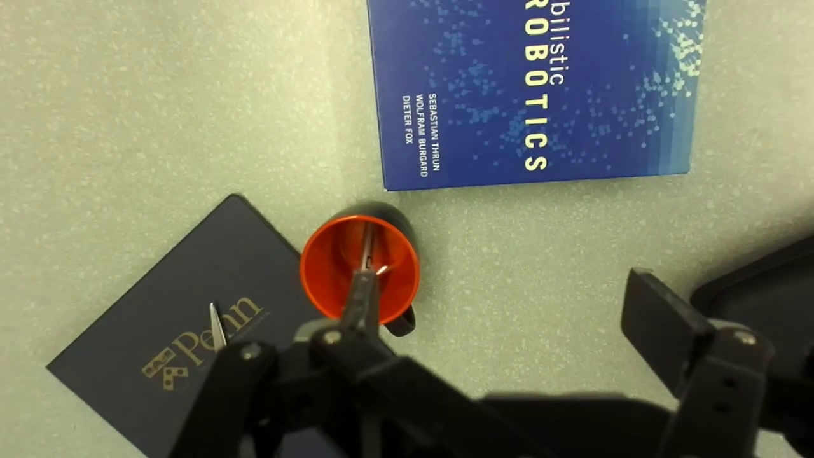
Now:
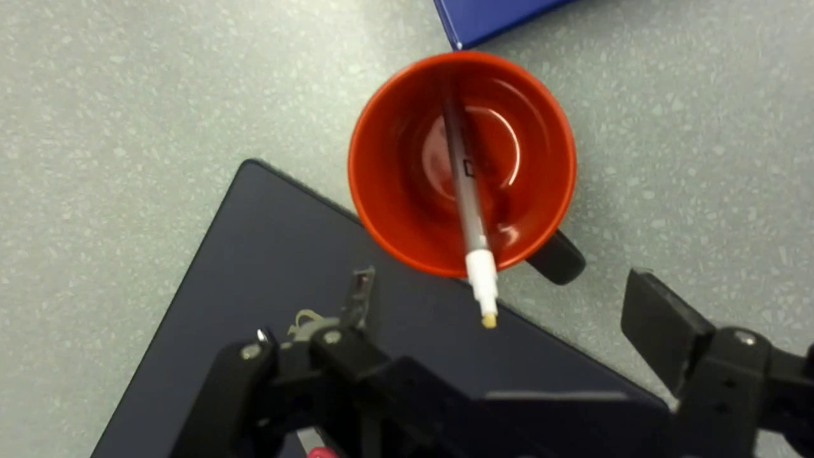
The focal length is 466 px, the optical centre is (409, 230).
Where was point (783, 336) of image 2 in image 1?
[512, 384]
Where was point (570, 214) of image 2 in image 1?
[423, 288]
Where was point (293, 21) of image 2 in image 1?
[291, 122]
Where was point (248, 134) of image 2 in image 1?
[239, 177]
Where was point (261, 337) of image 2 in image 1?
[211, 307]
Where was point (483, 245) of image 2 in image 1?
hidden
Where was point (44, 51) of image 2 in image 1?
[103, 69]
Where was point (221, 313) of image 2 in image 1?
[186, 284]
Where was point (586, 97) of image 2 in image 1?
[450, 229]
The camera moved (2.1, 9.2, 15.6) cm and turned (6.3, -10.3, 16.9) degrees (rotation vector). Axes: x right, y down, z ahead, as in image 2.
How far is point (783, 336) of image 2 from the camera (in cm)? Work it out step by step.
Match in image 1: (512, 384)
Lens distortion: small
Corrected for the turn = (512, 384) rotated by (-6.3, 10.3, -16.9) degrees = (664, 401)
Disparity in x = 664 - 783 = -119 px
Pixels from centre = 664 - 409 = 255 px
Depth = (focal length * move right - pixels from centre * move ahead) / disparity = (466 * 2.1 - 255 * 15.6) / (-119) = (978.6 - 3978) / (-119) = -2999.4 / (-119) = 25.2 cm
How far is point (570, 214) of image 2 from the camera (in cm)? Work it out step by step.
Match in image 1: (423, 288)
Lens distortion: small
Corrected for the turn = (423, 288) rotated by (-6.3, 10.3, -16.9) degrees = (533, 323)
Disparity in y = 323 - 214 = 109 px
Pixels from centre = 323 - 230 = 93 px
Depth = (focal length * move down - pixels from centre * move ahead) / disparity = (466 * 9.2 - 93 * 15.6) / 109 = (4287.2 - 1450.8) / 109 = 2836.4 / 109 = 26.0 cm
